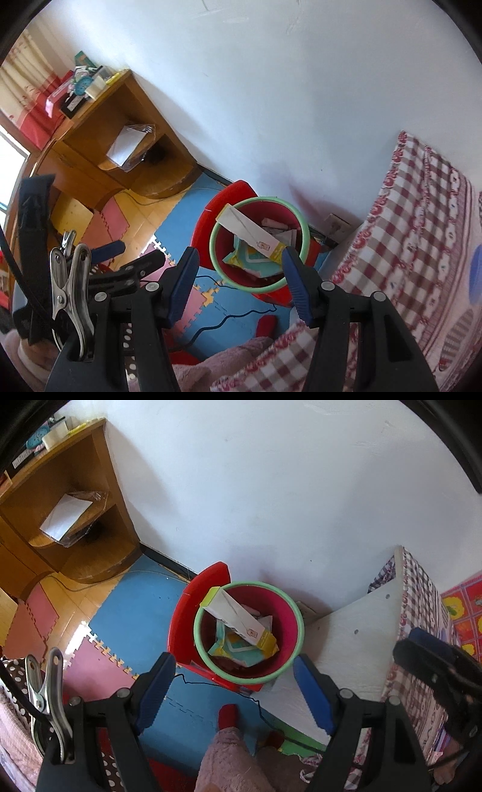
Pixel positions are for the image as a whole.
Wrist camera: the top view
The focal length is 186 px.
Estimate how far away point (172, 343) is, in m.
0.785
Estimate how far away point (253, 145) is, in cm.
50.5
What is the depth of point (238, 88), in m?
0.327
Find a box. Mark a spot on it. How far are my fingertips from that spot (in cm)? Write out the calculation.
Where the fingertips would meet: at (243, 253), depth ≈ 12.9 cm
Box: at (250, 230), depth ≈ 45.8 cm
Forward = object depth - fingertip depth = 45.8 - 12.9 = 32.9 cm
Right of the fingertips ≈ 2.0 cm
Down from the fingertips ≈ 3.5 cm
Distance = √(forward² + right² + down²) = √(32.9² + 2.0² + 3.5²) = 33.1 cm
